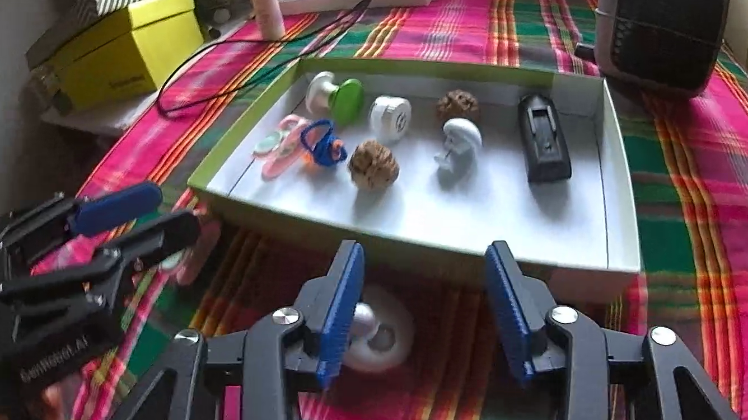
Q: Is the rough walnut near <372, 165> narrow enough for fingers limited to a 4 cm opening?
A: Yes
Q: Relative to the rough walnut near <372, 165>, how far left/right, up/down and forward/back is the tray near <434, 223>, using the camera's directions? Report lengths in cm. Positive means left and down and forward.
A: [-3.3, 3.2, 0.1]
